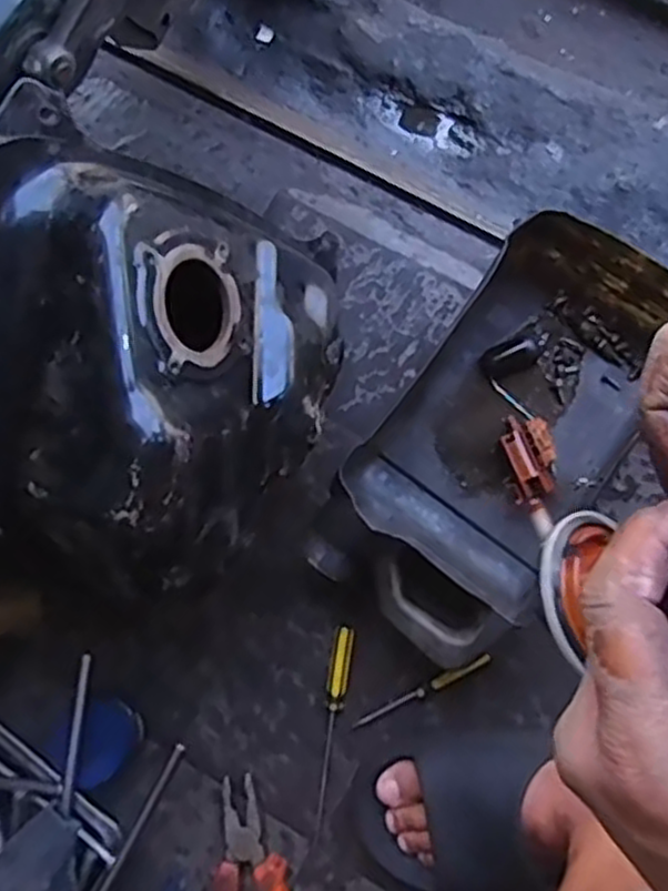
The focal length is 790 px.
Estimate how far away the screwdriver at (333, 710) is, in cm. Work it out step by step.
Edge pixels: (351, 627), (314, 842)
True size across the view: about 17.7 cm
Size in the image = sqrt((351 - 314)^2 + (842 - 627)^2) = 218 px
Distance from the camera = focal length * true size / size in the image = 790 * 17.7 / 218 = 64.1 cm
